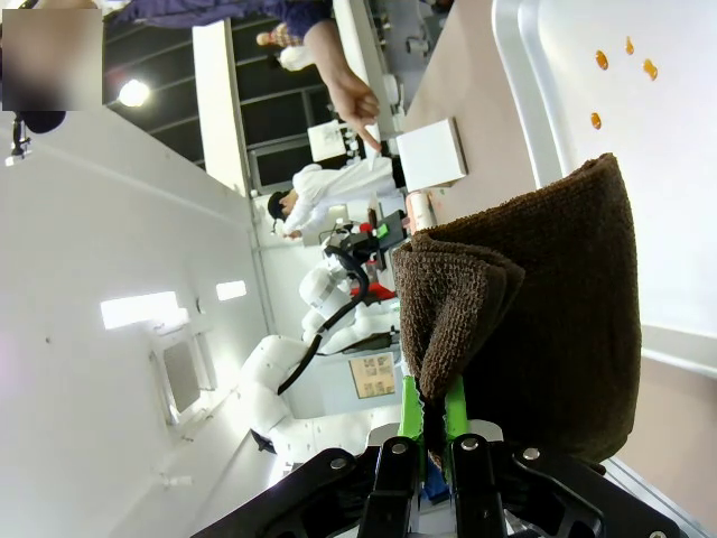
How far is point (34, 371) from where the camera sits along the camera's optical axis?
4.681ft

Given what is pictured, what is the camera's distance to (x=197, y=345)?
3.385m

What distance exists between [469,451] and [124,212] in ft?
9.934

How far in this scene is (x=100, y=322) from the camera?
206.3cm

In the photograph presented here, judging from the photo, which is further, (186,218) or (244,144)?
(244,144)

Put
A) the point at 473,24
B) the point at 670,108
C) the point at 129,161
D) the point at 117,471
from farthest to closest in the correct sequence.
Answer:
1. the point at 129,161
2. the point at 117,471
3. the point at 473,24
4. the point at 670,108

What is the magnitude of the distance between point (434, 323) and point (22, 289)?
80.32 inches

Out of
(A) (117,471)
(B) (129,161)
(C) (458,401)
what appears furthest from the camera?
(B) (129,161)

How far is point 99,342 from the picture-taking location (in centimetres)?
200.8

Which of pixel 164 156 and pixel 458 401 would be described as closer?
pixel 458 401

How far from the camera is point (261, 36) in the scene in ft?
14.622

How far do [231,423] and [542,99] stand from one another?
12.821ft

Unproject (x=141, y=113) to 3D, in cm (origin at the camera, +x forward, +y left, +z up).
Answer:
(538.9, 326.4, 259.1)

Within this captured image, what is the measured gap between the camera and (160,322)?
2.825m

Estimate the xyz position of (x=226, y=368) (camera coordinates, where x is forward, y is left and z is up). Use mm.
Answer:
(3958, 1276, -883)

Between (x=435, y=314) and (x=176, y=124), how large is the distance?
6.498m

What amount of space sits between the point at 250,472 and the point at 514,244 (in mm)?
4197

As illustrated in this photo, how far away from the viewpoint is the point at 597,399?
13.0 cm

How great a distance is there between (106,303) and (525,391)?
257.6cm

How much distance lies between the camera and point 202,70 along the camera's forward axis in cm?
552.2

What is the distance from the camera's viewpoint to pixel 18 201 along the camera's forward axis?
1470 millimetres

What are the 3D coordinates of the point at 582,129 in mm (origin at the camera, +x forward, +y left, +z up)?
(306, -203, 134)

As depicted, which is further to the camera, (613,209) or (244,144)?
(244,144)
